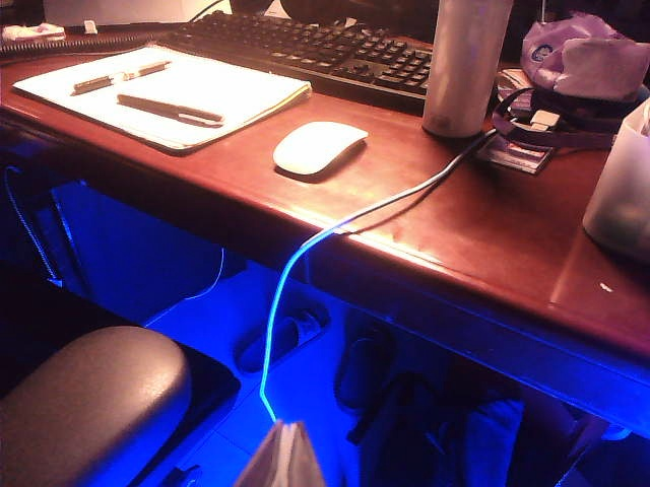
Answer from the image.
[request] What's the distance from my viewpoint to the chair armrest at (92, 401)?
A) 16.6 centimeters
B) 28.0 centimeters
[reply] B
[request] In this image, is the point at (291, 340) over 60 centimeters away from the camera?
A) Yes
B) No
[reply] A
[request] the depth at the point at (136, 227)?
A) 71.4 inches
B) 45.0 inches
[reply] B
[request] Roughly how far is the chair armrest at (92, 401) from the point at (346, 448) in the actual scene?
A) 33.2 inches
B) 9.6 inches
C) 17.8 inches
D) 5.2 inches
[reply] A
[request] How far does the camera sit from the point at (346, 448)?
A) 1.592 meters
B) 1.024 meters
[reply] B
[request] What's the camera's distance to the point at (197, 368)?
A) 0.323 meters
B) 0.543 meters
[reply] B
